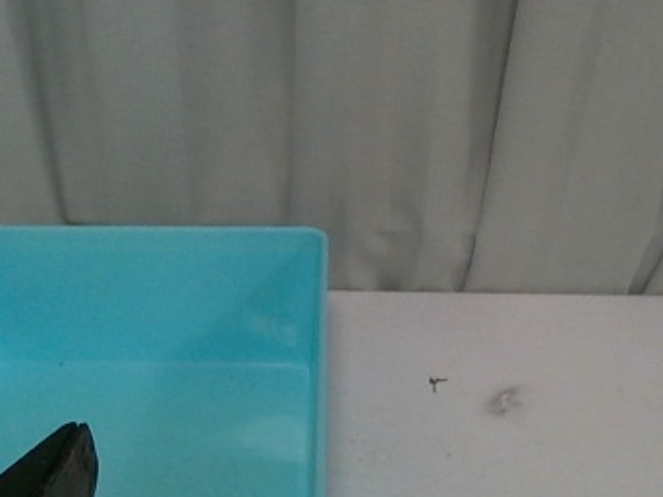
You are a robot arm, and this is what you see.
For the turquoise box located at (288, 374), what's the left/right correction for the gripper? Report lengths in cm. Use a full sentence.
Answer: The left/right gap between the gripper fingers and the turquoise box located at (288, 374) measures 3.2 centimeters to the left.
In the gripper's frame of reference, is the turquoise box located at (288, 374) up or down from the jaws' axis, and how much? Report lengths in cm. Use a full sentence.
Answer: The gripper's vertical error to the turquoise box located at (288, 374), expressed in its own frame, is 25.3 centimeters down.
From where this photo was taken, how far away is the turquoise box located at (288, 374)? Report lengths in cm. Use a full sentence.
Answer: Looking through the camera, the turquoise box located at (288, 374) is about 51.9 centimeters away.
